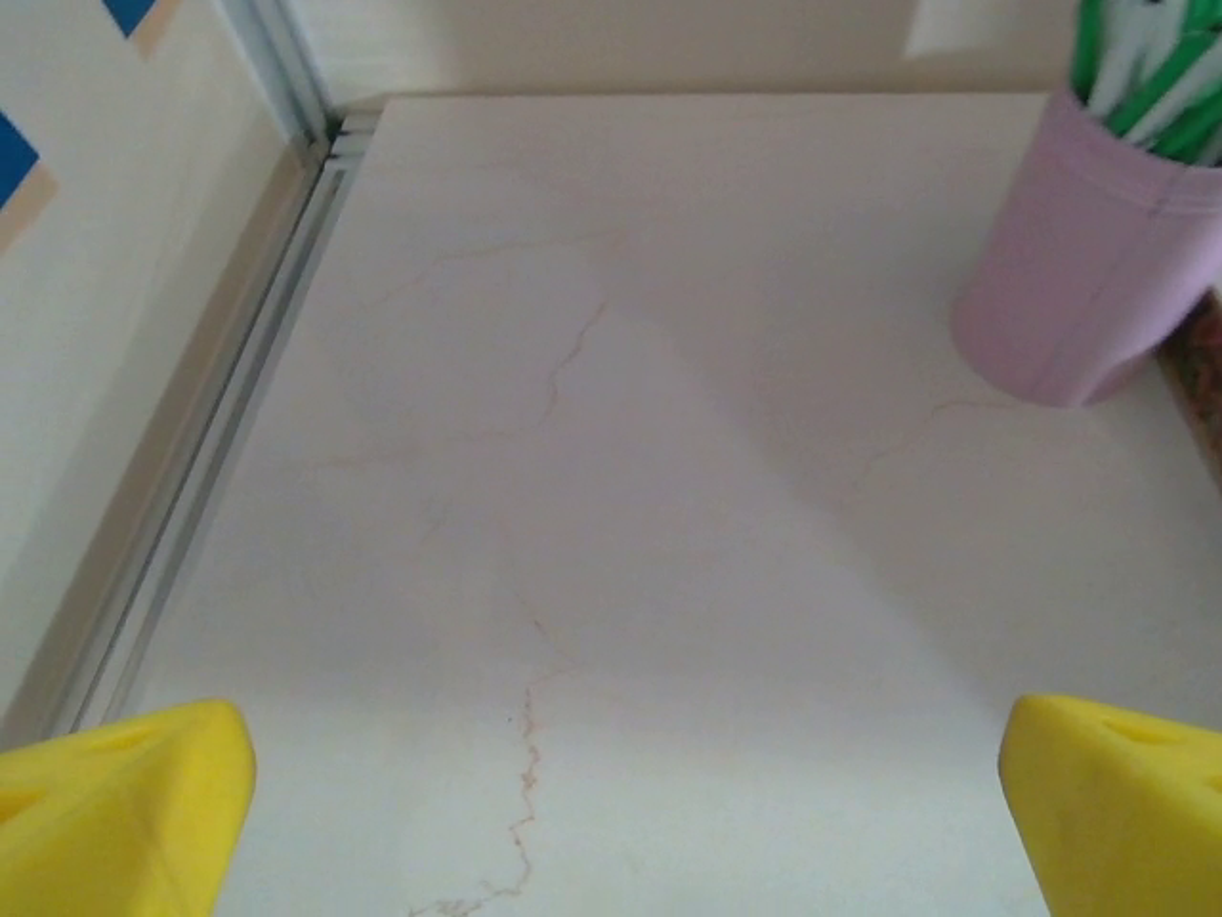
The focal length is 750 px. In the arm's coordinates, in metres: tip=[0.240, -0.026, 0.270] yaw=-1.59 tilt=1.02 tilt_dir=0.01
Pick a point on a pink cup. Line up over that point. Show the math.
Pink cup: at (1104, 243)
Going straight down, the gripper lands at: (656, 875)
Offset right in the image ~ 0.208 m
Offset up in the image ~ 0.234 m
Image right, in the arm's axes = (cos(yaw), sin(yaw)) = (cos(-1.59), sin(-1.59)) = (-0.019, -1.000)
Image up, in the arm's axes = (-sin(yaw), cos(yaw)) = (1.000, -0.019)
Move = offset right * image right + offset up * image up = 0.208 * (-0.019, -1.000) + 0.234 * (1.000, -0.019) = (0.230, -0.212) m
Target = tip + move = (0.240, -0.026) + (0.230, -0.212) = (0.470, -0.238) m
Length of the move = sqrt(0.230**2 + (-0.212)**2) = 0.313 m
Lined up before moving (within 0.02 m)? 0.313 >= 0.02, so no
